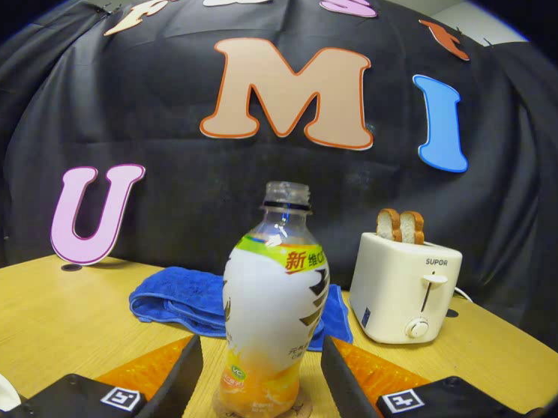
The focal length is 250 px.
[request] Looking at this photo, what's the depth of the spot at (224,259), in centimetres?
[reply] 52 centimetres
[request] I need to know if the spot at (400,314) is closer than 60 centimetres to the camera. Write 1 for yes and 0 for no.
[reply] 1
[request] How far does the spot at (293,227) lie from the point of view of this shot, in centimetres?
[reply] 12 centimetres
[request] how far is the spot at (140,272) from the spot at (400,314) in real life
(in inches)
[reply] 20 inches
